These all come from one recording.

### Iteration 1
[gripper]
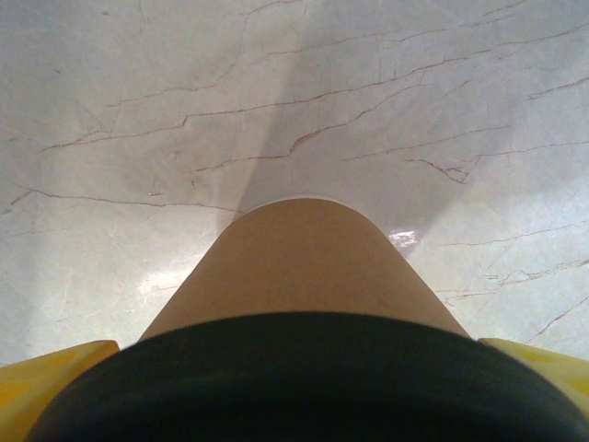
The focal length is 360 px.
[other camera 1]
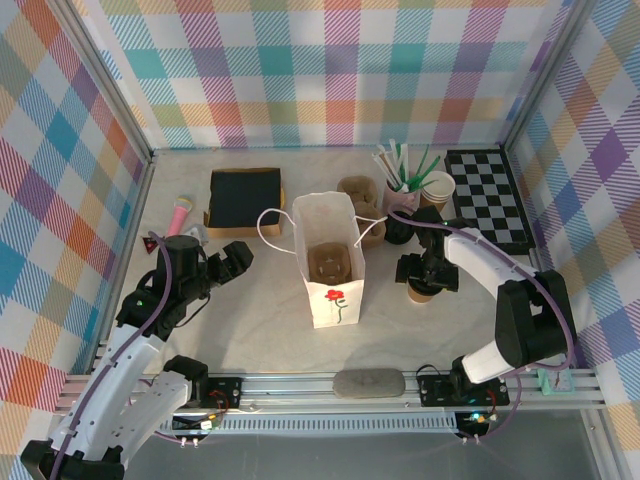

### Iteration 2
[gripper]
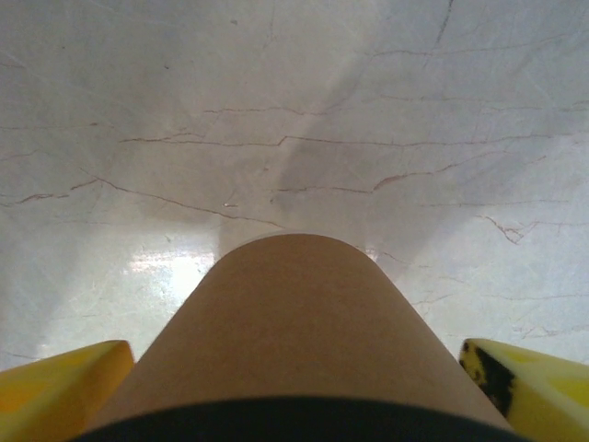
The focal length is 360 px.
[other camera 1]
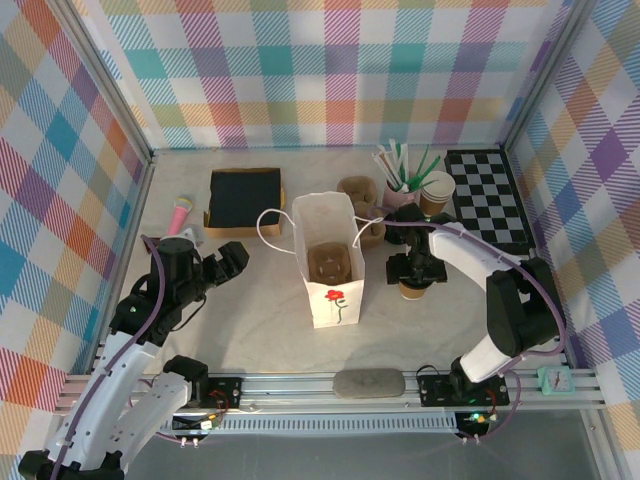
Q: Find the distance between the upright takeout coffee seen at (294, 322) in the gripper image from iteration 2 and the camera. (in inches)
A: 2.7
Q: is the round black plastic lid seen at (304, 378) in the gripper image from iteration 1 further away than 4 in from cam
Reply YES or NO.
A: NO.
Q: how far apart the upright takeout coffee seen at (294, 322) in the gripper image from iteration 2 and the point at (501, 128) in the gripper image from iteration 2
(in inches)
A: 3.7
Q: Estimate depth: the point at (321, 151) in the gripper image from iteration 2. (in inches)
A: 4.6
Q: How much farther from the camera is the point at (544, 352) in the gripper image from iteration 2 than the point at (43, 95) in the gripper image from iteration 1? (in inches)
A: 1.6
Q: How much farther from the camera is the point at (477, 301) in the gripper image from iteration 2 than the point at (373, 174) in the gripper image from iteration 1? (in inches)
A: 0.8
